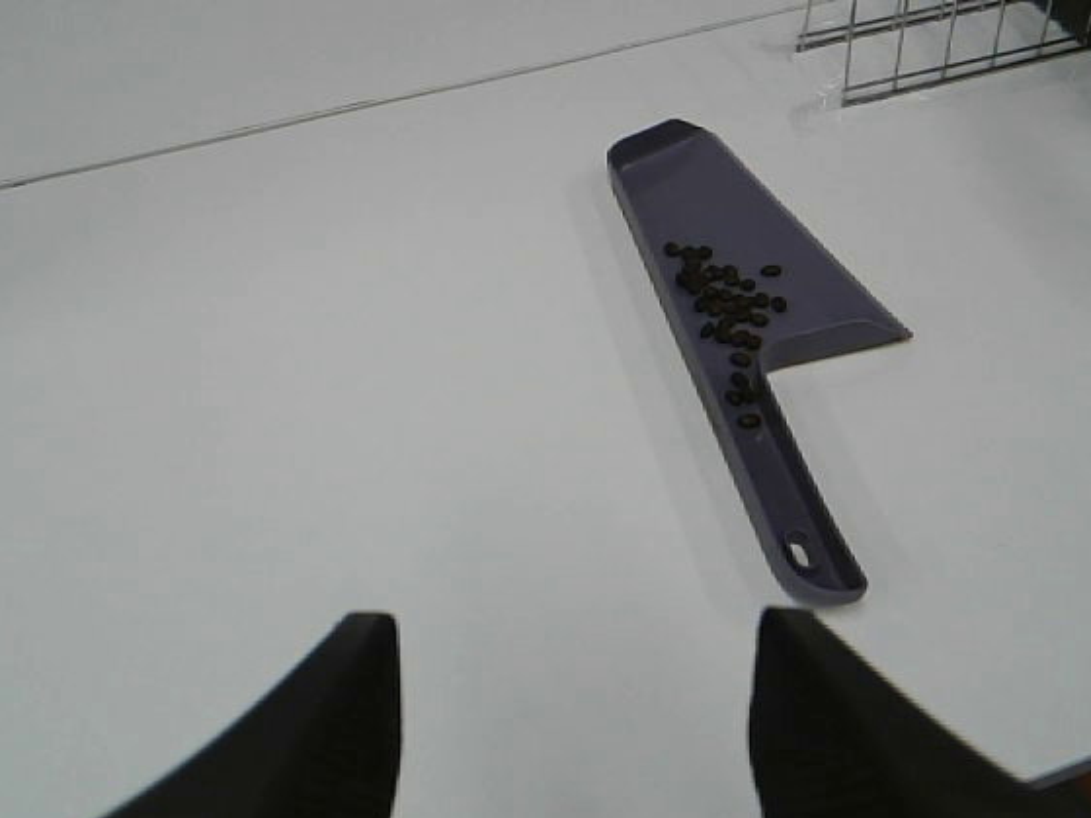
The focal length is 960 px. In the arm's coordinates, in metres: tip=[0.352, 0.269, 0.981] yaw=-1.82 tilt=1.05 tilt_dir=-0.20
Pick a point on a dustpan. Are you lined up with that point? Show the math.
Dustpan: pixel (810, 323)
Going straight down, the gripper lands: below the picture
Error right in the picture ≈ 0.115 m
Error up in the picture ≈ 0.318 m
Picture right, in the arm's axes = (cos(yaw), sin(yaw)) = (cos(-1.82), sin(-1.82)) = (-0.247, -0.969)
Picture up, in the arm's axes = (-sin(yaw), cos(yaw)) = (0.969, -0.247)
Move = error right * picture right + error up * picture up = 0.115 * (-0.247, -0.969) + 0.318 * (0.969, -0.247) = (0.280, -0.190) m
Target = tip + move = (0.352, 0.269) + (0.280, -0.190) = (0.632, 0.079) m
Length of the move = sqrt(0.280^2 + (-0.190)^2) = 0.338 m
Lined up (within 0.02 m)? 0.338 >= 0.02, so no
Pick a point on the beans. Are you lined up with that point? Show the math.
Beans: pixel (730, 315)
Going straight down, the gripper lands: below the picture
Error right in the picture ≈ 0.074 m
Error up in the picture ≈ 0.323 m
Picture right, in the arm's axes = (cos(yaw), sin(yaw)) = (cos(-1.82), sin(-1.82)) = (-0.247, -0.969)
Picture up, in the arm's axes = (-sin(yaw), cos(yaw)) = (0.969, -0.247)
Move = error right * picture right + error up * picture up = 0.074 * (-0.247, -0.969) + 0.323 * (0.969, -0.247) = (0.295, -0.151) m
Target = tip + move = (0.352, 0.269) + (0.295, -0.151) = (0.647, 0.118) m
Length of the move = sqrt(0.295^2 + (-0.151)^2) = 0.331 m
Lined up (within 0.02 m)? 0.331 >= 0.02, so no
